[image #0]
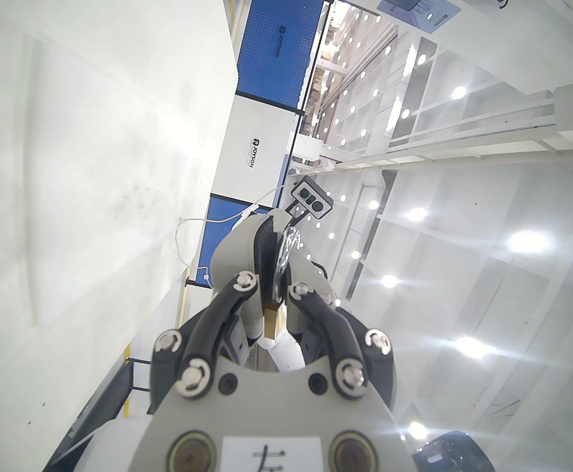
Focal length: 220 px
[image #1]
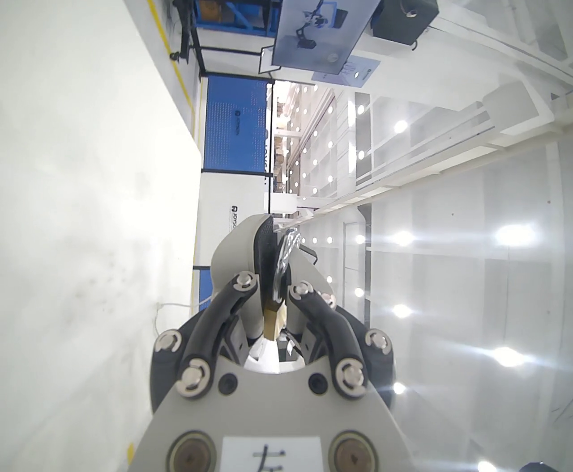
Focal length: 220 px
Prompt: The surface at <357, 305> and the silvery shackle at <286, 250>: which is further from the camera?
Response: surface at <357, 305>

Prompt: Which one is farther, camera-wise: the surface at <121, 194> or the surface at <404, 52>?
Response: surface at <404, 52>

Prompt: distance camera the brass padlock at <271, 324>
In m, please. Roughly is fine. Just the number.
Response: 0.1

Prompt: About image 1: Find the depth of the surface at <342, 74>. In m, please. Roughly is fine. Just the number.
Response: 3.0

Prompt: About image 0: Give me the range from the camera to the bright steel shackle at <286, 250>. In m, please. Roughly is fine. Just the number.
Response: 0.1

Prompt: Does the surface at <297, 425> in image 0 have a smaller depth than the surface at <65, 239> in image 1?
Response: yes

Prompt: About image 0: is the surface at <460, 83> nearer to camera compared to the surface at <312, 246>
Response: yes

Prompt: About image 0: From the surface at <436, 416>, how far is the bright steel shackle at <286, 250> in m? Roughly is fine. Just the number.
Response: 5.4

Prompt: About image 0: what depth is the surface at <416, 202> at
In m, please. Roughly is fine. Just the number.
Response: 4.1

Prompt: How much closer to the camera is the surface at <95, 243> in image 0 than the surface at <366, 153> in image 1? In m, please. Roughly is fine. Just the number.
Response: 4.5

